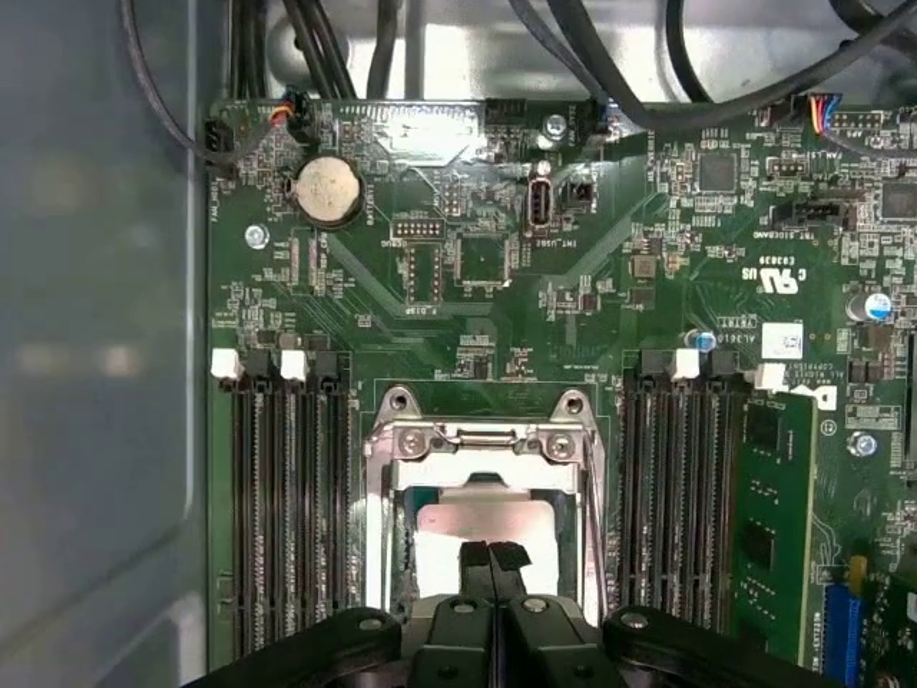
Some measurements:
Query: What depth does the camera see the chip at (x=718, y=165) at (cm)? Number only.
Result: 17.9
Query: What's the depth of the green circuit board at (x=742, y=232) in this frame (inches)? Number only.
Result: 7.1
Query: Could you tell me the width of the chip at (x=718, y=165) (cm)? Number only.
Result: 1.1
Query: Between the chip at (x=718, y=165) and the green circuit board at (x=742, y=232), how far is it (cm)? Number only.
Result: 2.3
